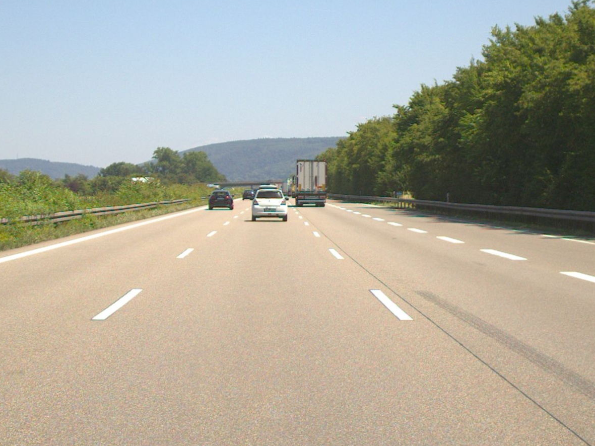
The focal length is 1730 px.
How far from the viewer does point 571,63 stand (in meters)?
70.3

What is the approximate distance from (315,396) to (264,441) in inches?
86.0

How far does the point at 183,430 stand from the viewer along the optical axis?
1065cm

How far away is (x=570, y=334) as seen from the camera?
58.7ft

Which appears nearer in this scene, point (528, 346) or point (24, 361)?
point (24, 361)

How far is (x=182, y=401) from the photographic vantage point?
12120 millimetres

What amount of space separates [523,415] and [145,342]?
6.12 meters

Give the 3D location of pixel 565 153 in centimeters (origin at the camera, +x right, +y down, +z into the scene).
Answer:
(1221, -315, 7884)

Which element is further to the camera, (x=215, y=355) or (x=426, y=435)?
(x=215, y=355)

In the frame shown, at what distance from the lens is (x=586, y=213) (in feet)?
202

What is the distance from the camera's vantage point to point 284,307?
2144 centimetres

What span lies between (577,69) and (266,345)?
5096 cm

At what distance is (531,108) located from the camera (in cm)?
7949

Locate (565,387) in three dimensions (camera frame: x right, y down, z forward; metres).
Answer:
(2.04, 1.25, 13.17)

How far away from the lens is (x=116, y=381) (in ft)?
44.0

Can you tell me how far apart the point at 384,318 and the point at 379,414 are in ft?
27.7

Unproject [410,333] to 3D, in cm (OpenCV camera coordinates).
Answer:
(116, 113, 1785)

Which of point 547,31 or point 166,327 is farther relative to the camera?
point 547,31

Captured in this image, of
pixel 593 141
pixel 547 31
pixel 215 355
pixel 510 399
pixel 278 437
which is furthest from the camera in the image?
pixel 547 31

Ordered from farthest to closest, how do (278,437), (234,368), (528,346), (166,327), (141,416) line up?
1. (166,327)
2. (528,346)
3. (234,368)
4. (141,416)
5. (278,437)

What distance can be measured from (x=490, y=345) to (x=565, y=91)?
5683 centimetres

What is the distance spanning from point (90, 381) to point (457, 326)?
6578 mm

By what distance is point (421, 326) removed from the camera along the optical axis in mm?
18611
